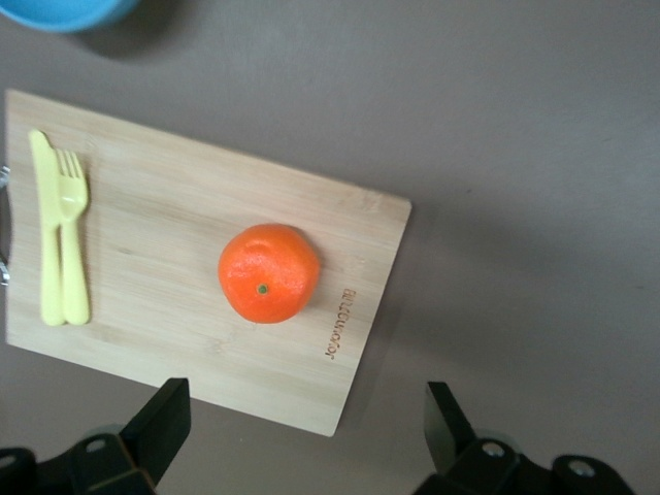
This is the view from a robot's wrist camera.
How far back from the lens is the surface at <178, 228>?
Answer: approximately 33.3 cm
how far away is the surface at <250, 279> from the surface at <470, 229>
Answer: approximately 18.2 cm
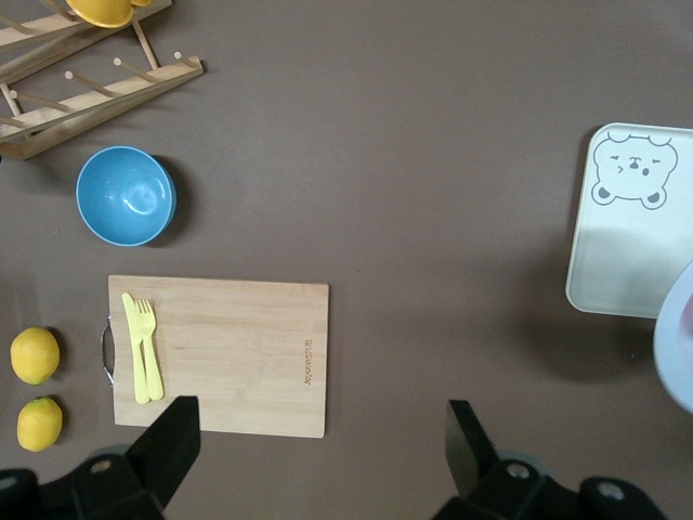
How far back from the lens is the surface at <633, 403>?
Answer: approximately 62.4 cm
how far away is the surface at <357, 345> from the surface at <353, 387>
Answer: approximately 6.7 cm
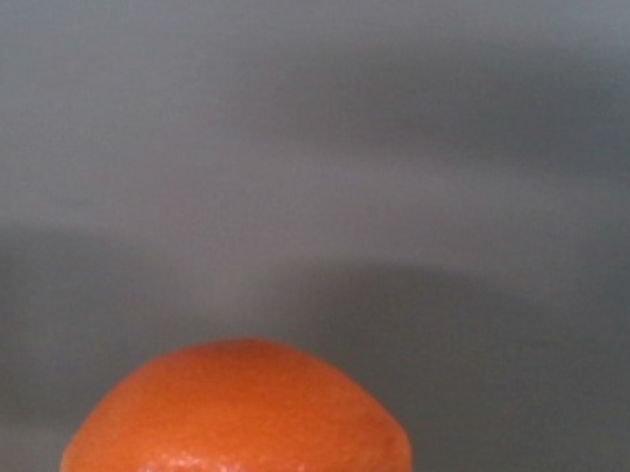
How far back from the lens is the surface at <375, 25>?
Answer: approximately 22.7 cm
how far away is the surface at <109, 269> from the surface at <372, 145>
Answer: approximately 9.7 cm
